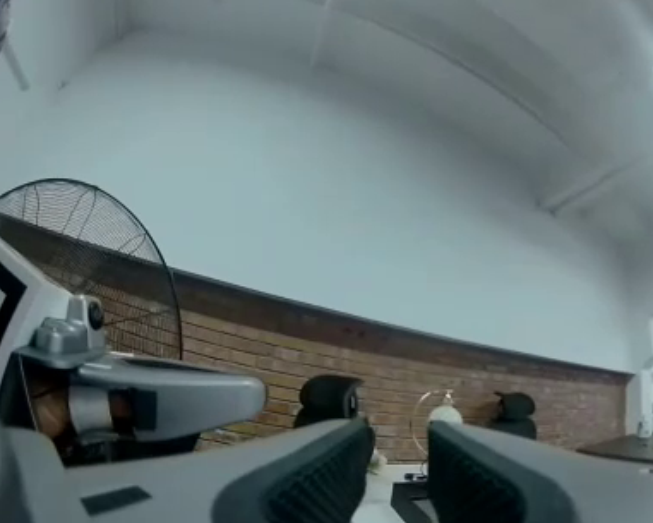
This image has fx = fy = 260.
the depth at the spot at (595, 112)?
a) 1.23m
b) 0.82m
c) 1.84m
a) 1.23m
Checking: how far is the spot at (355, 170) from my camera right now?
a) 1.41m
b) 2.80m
a) 1.41m
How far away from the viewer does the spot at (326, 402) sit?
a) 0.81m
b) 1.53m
a) 0.81m
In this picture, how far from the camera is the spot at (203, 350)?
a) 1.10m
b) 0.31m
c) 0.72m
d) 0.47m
a) 1.10m
